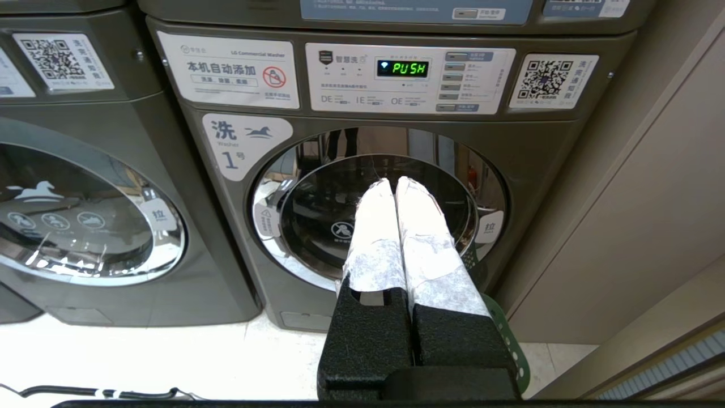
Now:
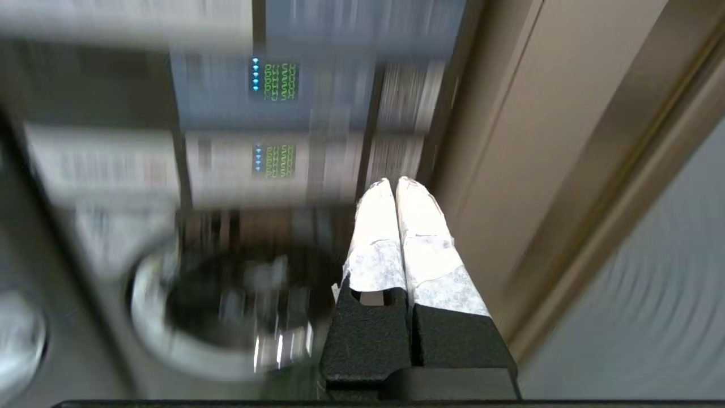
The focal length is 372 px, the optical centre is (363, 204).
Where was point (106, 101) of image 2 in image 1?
out of view
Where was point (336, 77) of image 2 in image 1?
out of view
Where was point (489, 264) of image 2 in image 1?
[669, 196]
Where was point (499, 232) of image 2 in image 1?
[701, 153]
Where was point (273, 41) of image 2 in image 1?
out of view
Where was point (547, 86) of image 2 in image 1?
out of view
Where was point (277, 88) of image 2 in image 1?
out of view
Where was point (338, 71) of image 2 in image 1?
out of view
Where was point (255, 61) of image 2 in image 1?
out of view
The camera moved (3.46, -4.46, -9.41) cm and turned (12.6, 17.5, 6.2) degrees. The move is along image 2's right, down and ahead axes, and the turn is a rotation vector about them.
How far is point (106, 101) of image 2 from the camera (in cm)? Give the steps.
Same point in image 1: out of view, so can't triangulate
Depth by eye ~ 47.6 cm
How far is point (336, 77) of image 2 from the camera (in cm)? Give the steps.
Same point in image 1: out of view, so can't triangulate
Depth by eye ~ 53.7 cm
